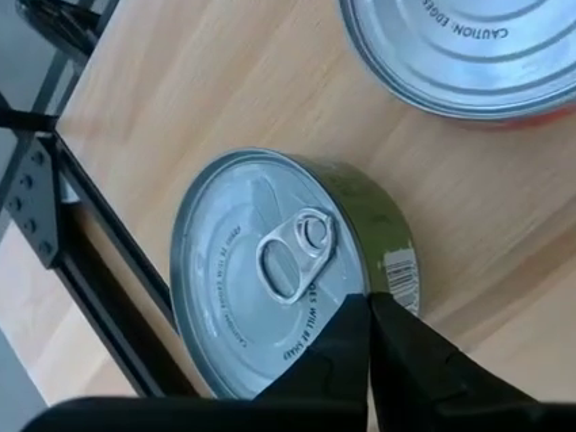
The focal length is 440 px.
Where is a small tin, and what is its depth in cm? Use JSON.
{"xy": [292, 237], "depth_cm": 13.1}
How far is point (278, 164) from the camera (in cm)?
13.3
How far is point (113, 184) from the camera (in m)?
0.216
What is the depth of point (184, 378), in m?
0.266
